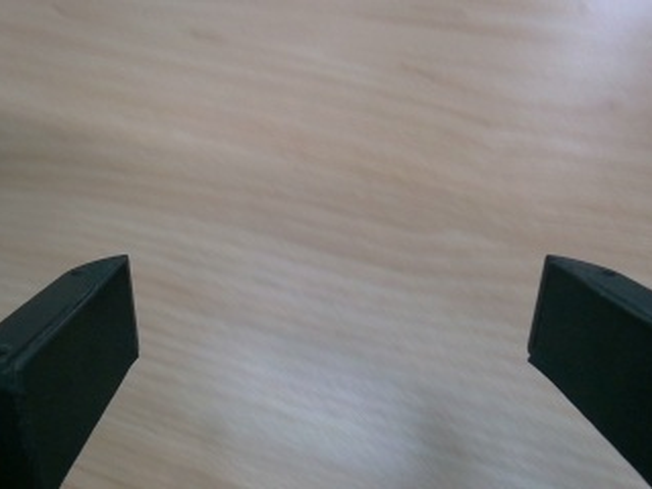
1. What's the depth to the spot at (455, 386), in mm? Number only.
142
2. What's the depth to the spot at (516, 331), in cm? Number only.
15.2
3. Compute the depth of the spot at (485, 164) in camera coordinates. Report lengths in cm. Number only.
19.1
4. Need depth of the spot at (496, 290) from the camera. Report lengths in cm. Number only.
16.0
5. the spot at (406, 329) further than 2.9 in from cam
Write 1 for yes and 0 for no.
1
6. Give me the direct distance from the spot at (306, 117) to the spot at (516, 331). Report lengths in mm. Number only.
126
